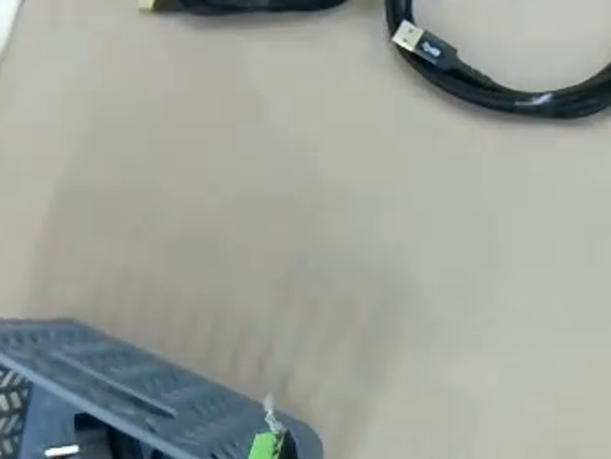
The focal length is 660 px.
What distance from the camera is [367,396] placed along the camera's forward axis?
0.36m

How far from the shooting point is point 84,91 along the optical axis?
1.388ft

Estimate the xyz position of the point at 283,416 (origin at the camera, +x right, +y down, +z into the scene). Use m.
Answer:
(-0.014, 0.106, 0.367)

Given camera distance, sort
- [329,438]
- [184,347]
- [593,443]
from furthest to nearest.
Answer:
[184,347] → [329,438] → [593,443]

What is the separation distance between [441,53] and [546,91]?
61 millimetres

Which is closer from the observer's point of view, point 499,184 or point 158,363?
point 499,184

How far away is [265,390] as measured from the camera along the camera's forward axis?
37.4 cm

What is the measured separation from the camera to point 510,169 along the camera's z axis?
0.34 metres

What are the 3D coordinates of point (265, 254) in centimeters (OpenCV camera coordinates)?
(-2.3, 1.4, 37.8)

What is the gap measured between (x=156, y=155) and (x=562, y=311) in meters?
0.26

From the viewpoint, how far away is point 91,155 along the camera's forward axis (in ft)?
1.37

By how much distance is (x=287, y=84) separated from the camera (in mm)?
381

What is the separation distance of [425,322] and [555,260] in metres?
0.08

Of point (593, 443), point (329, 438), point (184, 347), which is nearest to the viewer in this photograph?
point (593, 443)

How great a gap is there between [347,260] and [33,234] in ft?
0.72

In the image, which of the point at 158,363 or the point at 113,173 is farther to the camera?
the point at 113,173

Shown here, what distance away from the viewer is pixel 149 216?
1.318 feet

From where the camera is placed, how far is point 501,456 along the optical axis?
333 mm

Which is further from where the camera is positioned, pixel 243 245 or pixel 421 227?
pixel 243 245

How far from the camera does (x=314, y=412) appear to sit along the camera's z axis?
36.4cm

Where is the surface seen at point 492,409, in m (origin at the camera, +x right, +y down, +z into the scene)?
(0.100, 0.097, 0.336)

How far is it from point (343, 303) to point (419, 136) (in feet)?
0.33

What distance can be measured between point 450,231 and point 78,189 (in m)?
0.24
